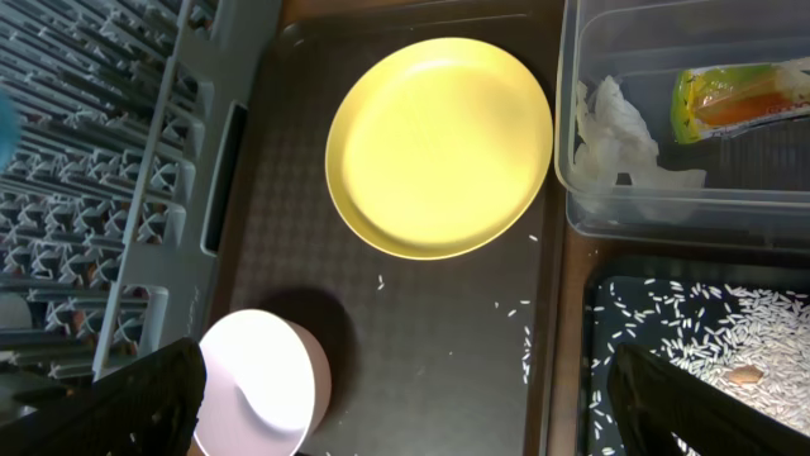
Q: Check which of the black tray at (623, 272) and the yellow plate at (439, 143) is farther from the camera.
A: yellow plate
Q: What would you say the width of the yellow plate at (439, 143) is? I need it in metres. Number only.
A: 0.188
